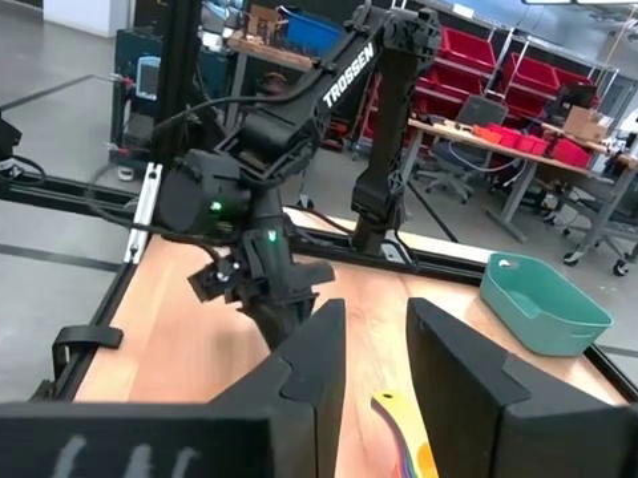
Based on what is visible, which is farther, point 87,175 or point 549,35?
point 549,35

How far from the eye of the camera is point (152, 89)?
2362 mm

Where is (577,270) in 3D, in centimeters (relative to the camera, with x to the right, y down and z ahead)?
(207.7, 25.1, 335.5)

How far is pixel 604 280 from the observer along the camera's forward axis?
3.308 metres

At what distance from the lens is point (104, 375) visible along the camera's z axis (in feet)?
1.373

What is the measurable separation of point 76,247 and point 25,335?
56.9cm

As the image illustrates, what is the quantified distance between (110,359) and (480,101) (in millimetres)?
3911

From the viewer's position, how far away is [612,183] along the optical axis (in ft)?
11.090

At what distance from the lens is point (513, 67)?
434.4cm

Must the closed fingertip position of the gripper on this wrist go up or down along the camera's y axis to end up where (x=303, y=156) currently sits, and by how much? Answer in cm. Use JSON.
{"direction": "up", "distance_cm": 10.4}

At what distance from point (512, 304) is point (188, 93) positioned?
583mm

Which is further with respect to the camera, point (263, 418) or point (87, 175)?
point (87, 175)

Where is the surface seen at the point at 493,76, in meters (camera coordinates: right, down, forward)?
(1.762, -1.638, 4.248)

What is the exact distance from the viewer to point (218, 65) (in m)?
2.365

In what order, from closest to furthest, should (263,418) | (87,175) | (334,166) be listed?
(263,418) < (87,175) < (334,166)

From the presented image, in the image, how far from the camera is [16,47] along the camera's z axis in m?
4.389

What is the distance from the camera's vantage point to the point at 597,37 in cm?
478.0

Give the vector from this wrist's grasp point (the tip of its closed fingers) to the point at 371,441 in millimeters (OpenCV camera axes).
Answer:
(39, 186, 320)

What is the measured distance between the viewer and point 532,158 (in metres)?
3.271

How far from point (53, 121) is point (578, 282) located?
4037 millimetres

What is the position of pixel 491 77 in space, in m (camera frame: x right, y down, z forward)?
(1.724, -1.615, 4.222)

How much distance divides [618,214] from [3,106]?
484.3 centimetres

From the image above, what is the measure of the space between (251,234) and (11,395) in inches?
49.32

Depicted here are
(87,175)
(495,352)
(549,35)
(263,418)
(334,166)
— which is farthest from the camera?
(549,35)

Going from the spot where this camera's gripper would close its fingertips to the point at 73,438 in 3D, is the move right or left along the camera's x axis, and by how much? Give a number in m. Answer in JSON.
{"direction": "left", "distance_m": 0.035}

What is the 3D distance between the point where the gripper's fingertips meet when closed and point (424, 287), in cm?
65.7

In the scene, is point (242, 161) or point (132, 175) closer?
point (242, 161)
